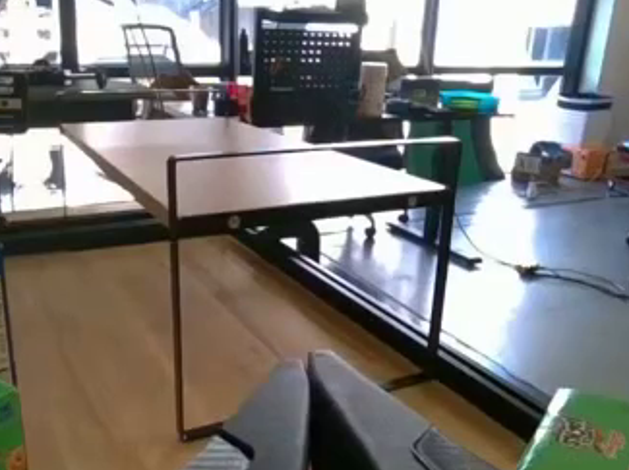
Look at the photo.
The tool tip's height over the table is 19cm.
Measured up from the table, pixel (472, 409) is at 0cm.
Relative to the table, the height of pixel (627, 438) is 12cm.
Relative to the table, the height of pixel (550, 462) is 12cm.
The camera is 25cm above the table.
